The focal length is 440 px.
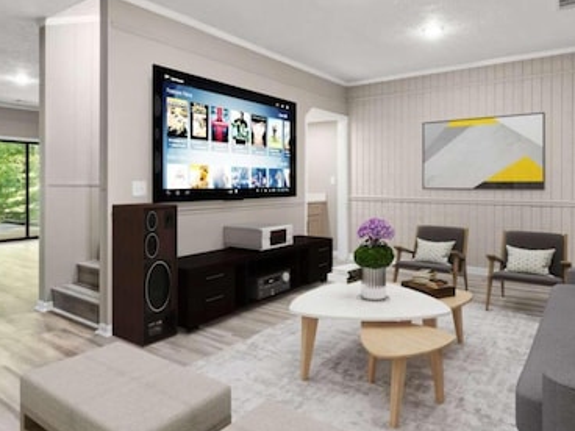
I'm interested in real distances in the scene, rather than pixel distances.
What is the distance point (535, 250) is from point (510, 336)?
4.05ft

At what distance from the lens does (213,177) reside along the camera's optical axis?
4378 millimetres

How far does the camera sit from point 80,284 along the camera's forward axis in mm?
4410

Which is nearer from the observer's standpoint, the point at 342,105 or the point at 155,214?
the point at 155,214

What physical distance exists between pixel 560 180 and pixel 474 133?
44.5 inches

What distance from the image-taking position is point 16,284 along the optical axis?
5475 millimetres

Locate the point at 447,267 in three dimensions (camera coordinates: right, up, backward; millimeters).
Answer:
(1674, -525, -4589)

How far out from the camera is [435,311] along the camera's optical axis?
9.26 ft

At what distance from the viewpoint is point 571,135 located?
4.90 m

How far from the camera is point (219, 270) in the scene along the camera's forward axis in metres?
3.96

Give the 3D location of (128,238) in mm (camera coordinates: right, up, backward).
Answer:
(-1205, -154, -3457)

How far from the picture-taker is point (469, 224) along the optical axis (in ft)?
18.7

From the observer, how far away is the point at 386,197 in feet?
20.9

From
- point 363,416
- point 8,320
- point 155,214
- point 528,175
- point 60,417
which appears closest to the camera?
point 60,417

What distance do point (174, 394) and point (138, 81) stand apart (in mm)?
2697

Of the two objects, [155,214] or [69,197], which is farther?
[69,197]

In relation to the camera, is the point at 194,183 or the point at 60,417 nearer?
the point at 60,417

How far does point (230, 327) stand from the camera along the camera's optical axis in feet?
12.8

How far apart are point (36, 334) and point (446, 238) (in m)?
4.18

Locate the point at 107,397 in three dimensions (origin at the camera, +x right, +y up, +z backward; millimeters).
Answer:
(-716, -714, -1882)

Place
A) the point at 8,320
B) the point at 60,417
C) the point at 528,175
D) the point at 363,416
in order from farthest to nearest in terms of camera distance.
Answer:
the point at 528,175 > the point at 8,320 > the point at 363,416 > the point at 60,417

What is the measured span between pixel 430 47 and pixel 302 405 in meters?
4.04

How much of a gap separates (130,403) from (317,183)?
6.31 meters
